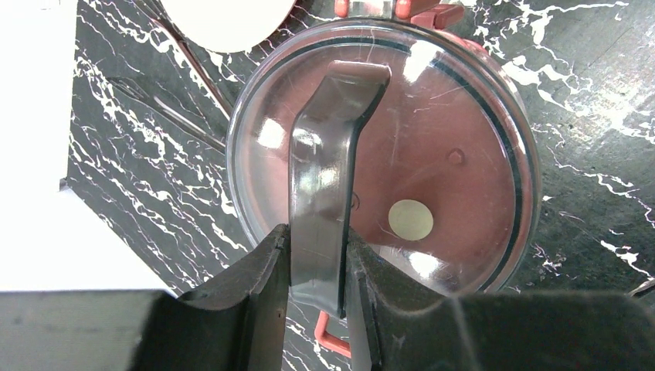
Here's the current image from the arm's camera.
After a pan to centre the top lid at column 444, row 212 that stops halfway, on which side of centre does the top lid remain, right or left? right
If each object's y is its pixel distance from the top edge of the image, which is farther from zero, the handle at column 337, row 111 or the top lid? the top lid
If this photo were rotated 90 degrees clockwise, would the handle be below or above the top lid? above
